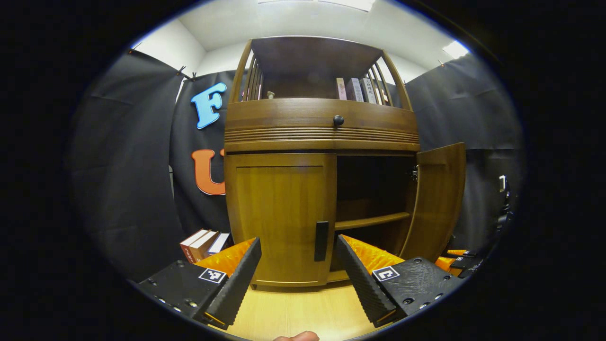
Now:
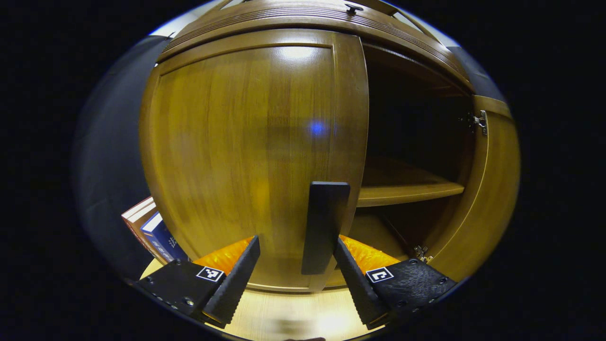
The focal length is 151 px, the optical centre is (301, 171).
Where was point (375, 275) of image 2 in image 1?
on the gripper
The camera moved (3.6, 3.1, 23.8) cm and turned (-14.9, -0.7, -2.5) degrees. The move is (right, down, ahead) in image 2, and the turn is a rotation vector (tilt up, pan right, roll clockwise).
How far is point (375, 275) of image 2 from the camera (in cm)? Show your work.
Same point in image 1: it moves with the camera, so can't triangulate
Estimated depth ≈ 6.0 cm
